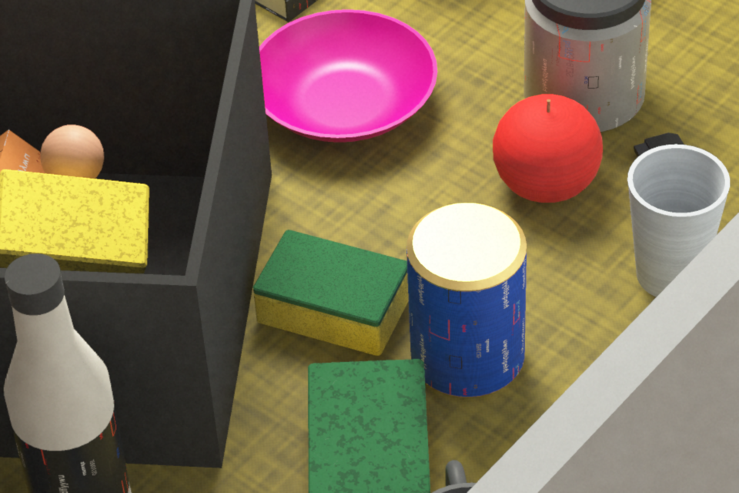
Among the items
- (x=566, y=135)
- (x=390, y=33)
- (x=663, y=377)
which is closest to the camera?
(x=663, y=377)

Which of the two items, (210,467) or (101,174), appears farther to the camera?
(101,174)

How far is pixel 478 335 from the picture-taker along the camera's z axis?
139.8 cm

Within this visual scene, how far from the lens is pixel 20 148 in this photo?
4.929 feet

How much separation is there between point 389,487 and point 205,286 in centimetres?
16.6

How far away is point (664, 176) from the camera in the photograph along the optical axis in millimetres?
1482

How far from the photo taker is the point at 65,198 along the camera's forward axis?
4.515 feet

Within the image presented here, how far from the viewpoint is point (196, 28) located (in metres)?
1.488

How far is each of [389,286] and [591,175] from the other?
0.559 feet

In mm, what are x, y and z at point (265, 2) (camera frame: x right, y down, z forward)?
(-79, -185, 1713)

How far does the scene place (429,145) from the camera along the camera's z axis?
1607 millimetres

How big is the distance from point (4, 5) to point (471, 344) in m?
0.385

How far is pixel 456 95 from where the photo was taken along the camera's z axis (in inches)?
64.59

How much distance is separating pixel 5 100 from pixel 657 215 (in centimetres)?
45.7

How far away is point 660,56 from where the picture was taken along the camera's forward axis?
1661 millimetres

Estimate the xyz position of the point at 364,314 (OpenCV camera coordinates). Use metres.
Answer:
(-0.003, 0.044, 1.452)

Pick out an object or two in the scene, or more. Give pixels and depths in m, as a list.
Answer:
- can [467,298]: 1.372 m
- bowl [346,75]: 1.655 m

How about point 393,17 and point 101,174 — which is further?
point 393,17
